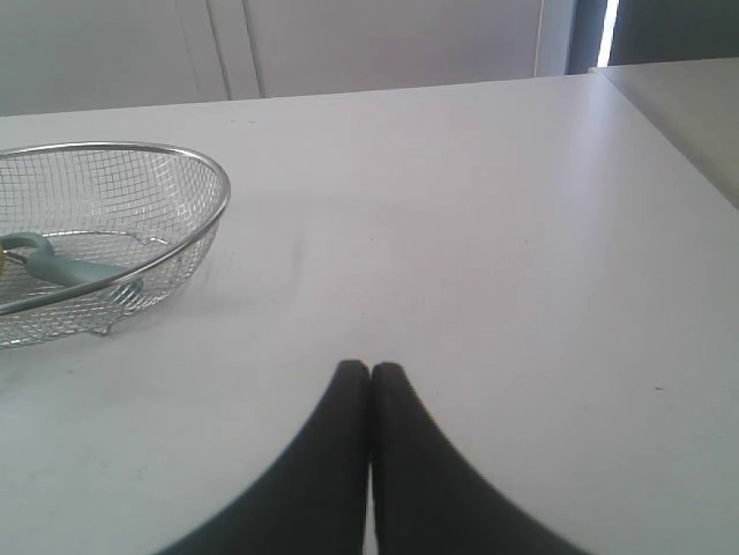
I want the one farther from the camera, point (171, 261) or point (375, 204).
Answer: Point (375, 204) is the more distant one.
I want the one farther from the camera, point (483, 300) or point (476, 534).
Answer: Point (483, 300) is the more distant one.
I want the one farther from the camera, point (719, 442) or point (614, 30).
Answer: Point (614, 30) is the more distant one.
